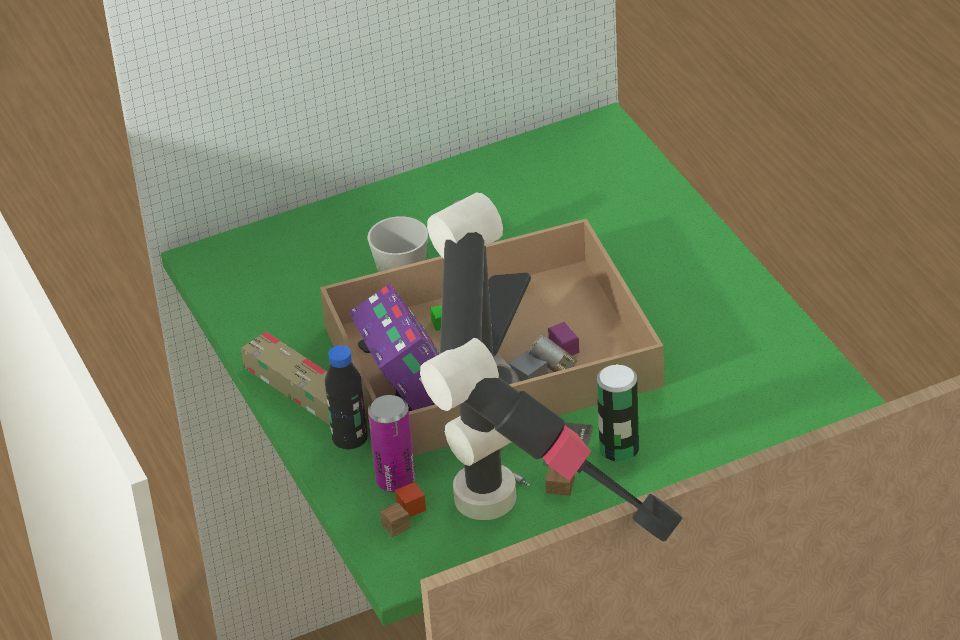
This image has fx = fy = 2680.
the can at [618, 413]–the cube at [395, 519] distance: 0.32 metres
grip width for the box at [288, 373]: 0.06 metres
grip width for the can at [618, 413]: 0.05 metres
